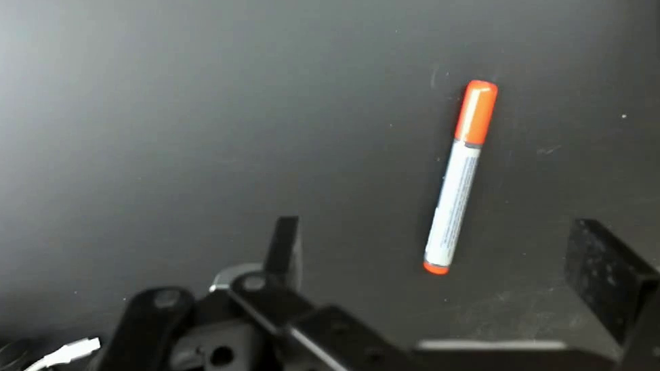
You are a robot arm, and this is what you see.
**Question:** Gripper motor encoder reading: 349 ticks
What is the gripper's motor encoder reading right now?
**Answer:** The gripper motor encoder reads 349 ticks.

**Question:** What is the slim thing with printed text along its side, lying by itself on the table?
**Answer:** It is a marker pen with its cap on.

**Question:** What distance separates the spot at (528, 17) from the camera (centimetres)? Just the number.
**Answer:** 29.4

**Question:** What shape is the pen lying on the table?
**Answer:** A long, thin cylinder

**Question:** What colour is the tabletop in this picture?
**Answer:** The tabletop is a dark grey, almost black.

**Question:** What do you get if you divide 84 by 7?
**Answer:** 12

